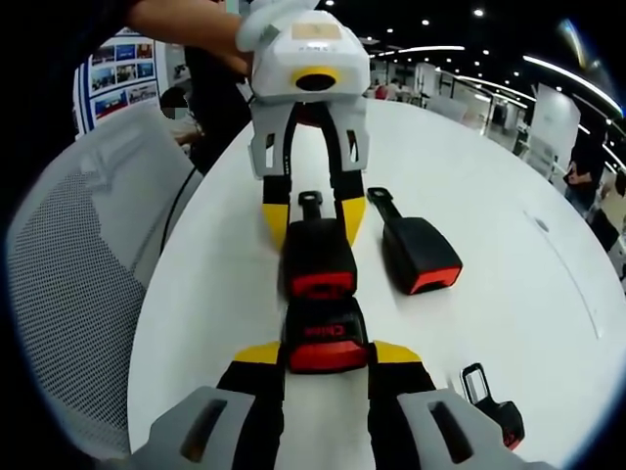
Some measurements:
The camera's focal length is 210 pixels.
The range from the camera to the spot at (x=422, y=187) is 279 mm.
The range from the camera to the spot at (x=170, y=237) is 214 mm.
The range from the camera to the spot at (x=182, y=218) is 238 mm.
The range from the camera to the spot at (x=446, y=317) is 138 mm.
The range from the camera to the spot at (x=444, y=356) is 116 mm.
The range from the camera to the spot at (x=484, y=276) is 163 mm.
